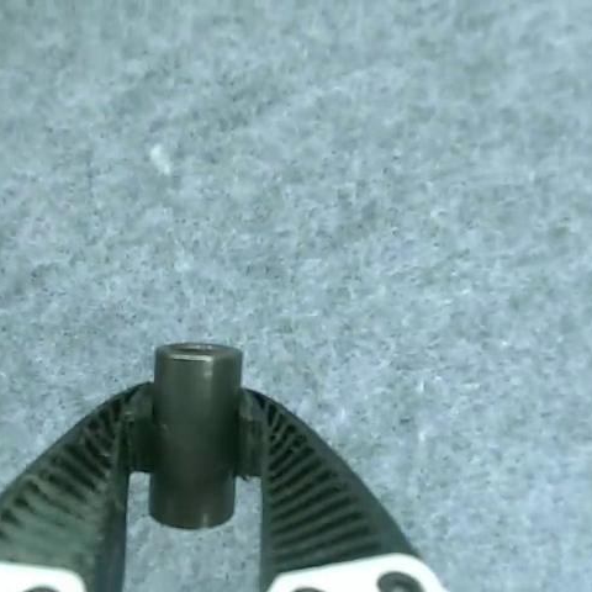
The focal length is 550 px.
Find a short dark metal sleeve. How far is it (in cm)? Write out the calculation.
Pixel: (197, 375)
Opposite edges: (191, 528), (199, 345)
Apparent size = sqrt((199 - 191)**2 + (528 - 345)**2) = 183 px
Real size ~ 3.8 cm
Depth = focal length * real size / apparent size = 550 * 3.8 / 183 = 11.4 cm
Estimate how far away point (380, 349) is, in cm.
15.3
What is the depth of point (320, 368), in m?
0.155
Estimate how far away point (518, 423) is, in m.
0.149
